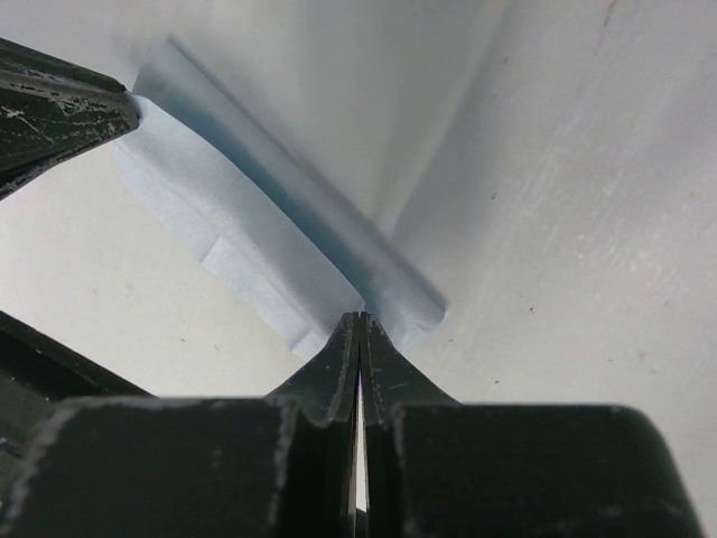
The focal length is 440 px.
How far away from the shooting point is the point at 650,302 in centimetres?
14.3

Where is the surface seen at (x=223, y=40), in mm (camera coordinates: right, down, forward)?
(-49, -81, 152)

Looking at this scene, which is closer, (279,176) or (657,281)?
(657,281)

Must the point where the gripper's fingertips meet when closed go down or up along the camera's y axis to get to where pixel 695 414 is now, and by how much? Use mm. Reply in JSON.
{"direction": "down", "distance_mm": 33}

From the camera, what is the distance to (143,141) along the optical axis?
0.16 meters

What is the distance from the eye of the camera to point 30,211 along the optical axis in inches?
8.12

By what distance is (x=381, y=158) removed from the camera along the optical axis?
151mm

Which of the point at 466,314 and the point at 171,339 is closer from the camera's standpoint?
the point at 466,314

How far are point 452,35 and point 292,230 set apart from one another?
3.30 inches

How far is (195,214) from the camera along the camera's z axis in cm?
17.4

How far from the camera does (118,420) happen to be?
0.03 metres

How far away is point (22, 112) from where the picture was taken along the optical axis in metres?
0.12

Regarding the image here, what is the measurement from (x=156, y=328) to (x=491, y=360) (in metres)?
0.15

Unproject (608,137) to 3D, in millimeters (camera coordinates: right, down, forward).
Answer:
(74, -40, 130)

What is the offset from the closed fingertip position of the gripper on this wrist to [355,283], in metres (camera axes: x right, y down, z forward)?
(-0.002, -0.013, 0.019)

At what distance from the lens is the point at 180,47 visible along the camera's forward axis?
0.16 m

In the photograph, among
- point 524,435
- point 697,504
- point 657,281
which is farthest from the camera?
point 697,504

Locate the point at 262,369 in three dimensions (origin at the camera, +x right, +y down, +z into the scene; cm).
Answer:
(-4.6, 4.5, 20.1)

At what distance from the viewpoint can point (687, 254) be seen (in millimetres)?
135

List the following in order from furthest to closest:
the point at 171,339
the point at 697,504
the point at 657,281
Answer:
the point at 171,339 → the point at 697,504 → the point at 657,281

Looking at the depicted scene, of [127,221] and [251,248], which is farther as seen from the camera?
[127,221]

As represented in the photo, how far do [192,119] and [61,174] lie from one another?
0.08m

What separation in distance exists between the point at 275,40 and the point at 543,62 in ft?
0.28

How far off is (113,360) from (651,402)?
0.24 meters

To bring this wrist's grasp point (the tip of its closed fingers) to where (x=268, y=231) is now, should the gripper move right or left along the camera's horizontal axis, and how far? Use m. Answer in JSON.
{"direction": "left", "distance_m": 0.035}

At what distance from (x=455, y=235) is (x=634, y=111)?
6.4cm

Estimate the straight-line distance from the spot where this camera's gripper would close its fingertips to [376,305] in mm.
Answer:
22
